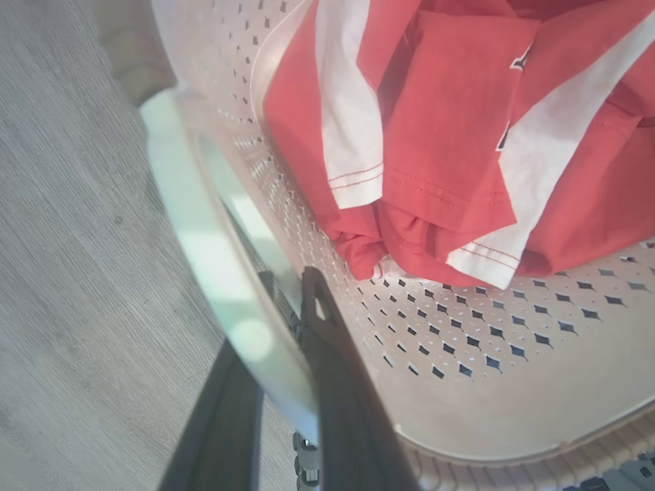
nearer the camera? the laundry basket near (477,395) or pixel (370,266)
the laundry basket near (477,395)

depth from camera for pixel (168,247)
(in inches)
roughly 15.6 in

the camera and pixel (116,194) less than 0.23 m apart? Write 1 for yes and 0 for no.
0

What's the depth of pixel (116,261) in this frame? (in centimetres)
roughly 39.1 cm

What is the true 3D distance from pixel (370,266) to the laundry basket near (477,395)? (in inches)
roughly 3.4 in

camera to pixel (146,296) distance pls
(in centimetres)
roughly 40.9 cm

